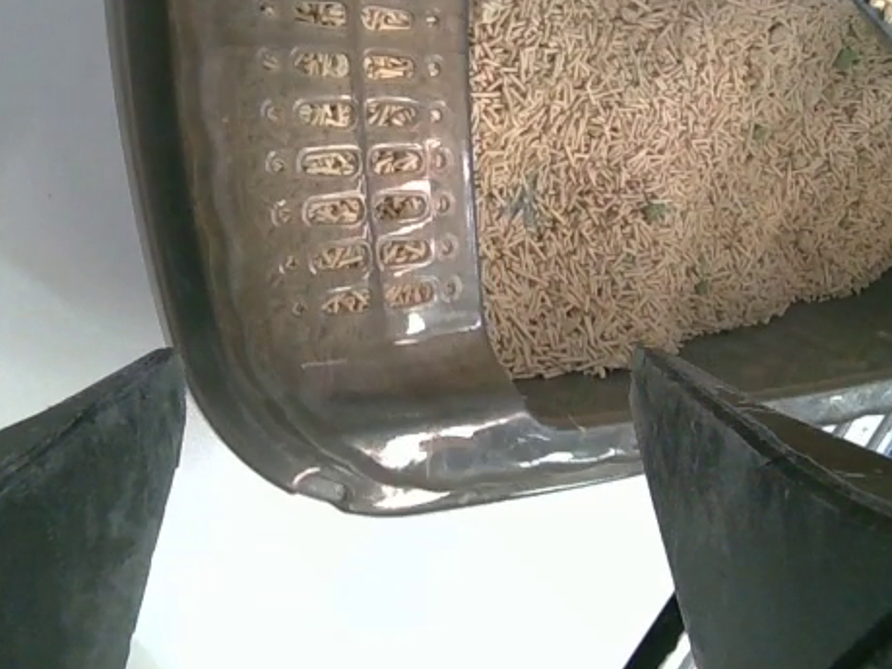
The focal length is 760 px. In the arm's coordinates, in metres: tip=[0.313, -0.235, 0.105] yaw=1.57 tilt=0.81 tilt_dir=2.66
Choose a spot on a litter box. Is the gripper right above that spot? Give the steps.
Litter box: pixel (353, 379)
Spot straight below the gripper: (372, 345)
Offset right in the image ≈ -0.005 m
Offset up in the image ≈ -0.007 m
Image right, in the arm's axes = (cos(yaw), sin(yaw)) = (cos(1.57), sin(1.57)) = (0.001, 1.000)
Image up, in the arm's axes = (-sin(yaw), cos(yaw)) = (-1.000, 0.001)
Move = offset right × image right + offset up × image up = -0.005 × (0.001, 1.000) + (-0.007) × (-1.000, 0.001) = (0.007, -0.005) m
New position = tip + move = (0.313, -0.235) + (0.007, -0.005) = (0.320, -0.240) m
Length of the move = √(0.007² + (-0.005)²) = 0.009 m
Lined up (within 0.02 m)? 0.009 < 0.02, so yes
